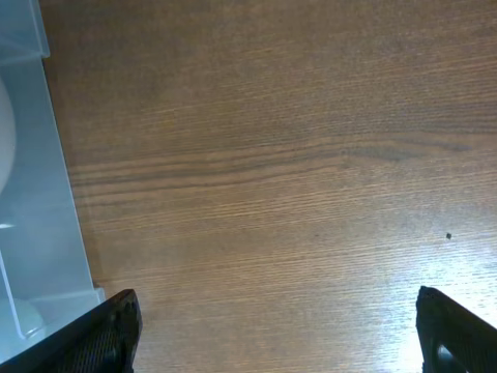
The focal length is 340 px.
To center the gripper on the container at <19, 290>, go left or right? Left.
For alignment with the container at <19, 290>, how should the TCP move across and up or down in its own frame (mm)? 230mm to the left / 142mm down.
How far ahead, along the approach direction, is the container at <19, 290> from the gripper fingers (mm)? Approx. 163mm.
